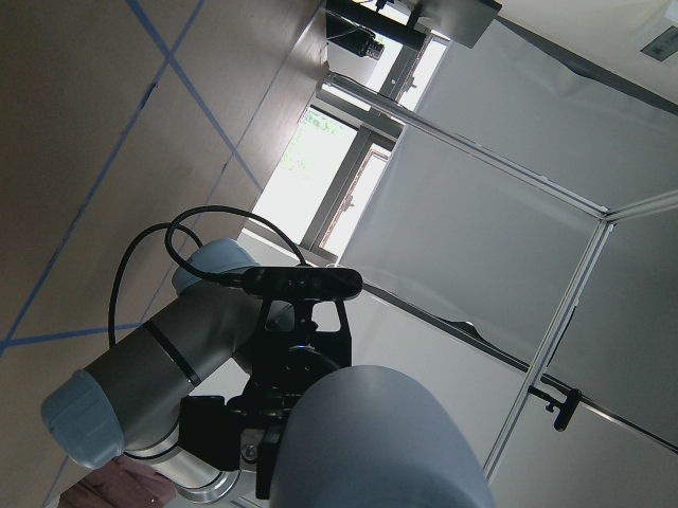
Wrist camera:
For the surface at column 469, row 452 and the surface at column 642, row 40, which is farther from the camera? The surface at column 642, row 40
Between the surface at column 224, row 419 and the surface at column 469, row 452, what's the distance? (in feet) 0.6 ft
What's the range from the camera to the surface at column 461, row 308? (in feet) 8.6 ft
